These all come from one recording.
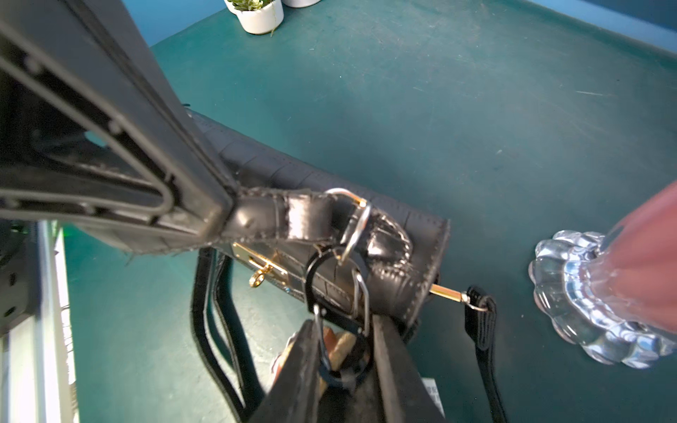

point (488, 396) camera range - 175 mm.
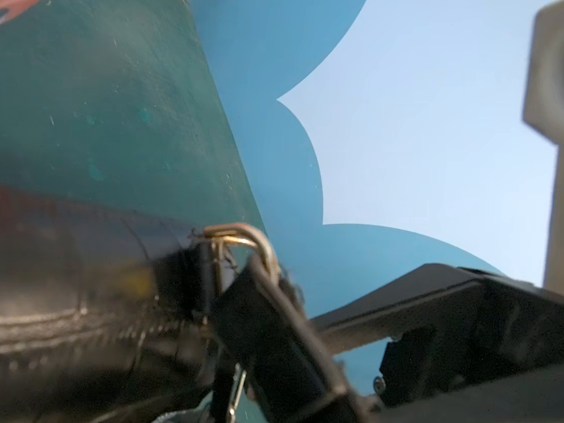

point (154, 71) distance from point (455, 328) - 339 mm.
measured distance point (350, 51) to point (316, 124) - 96 mm.
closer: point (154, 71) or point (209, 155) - Point (154, 71).
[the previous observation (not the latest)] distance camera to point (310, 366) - 69 mm.
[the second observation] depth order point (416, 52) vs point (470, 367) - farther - Point (416, 52).
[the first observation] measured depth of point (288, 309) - 218 mm.
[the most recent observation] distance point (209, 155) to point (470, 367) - 332 mm.
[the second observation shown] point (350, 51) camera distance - 501 mm.
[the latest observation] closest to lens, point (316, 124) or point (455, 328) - Point (455, 328).
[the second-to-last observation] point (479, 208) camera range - 241 mm.
